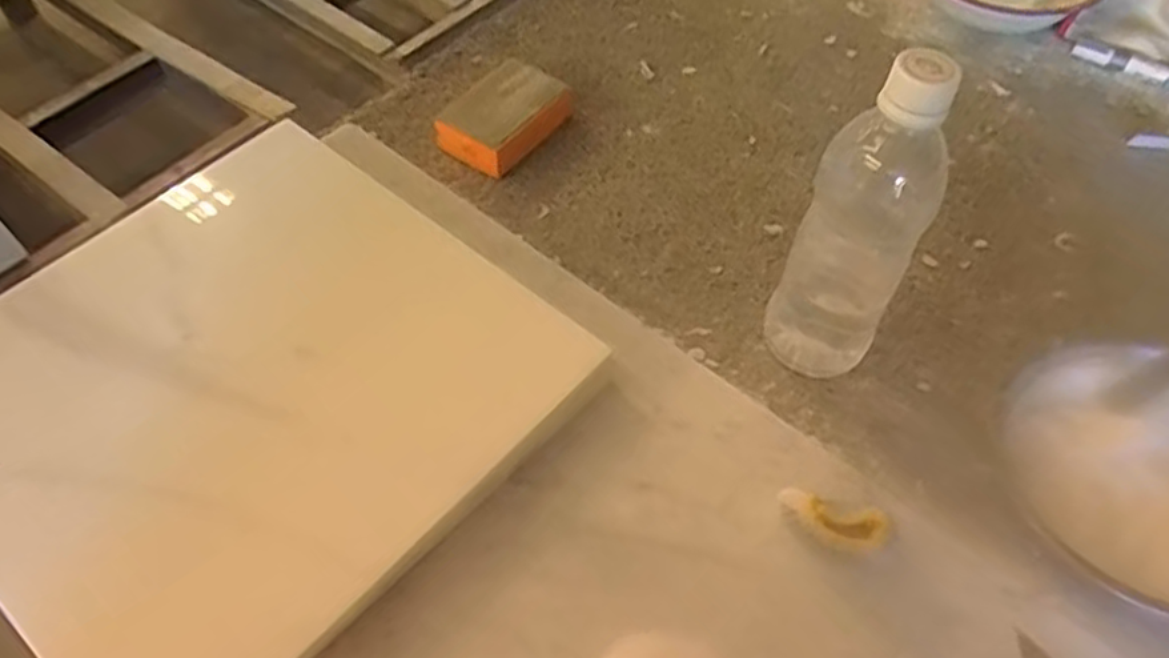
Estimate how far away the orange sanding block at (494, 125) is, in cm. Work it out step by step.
Edges: (455, 159), (550, 74)
Physical span ~ 9.5 cm
Span in the image = sqrt((550 - 455)**2 + (159 - 74)**2) = 127 px
Focal length ~ 850 px
Distance = focal length * physical span / span in the image = 850 * 9.5 / 127 = 63.6 cm
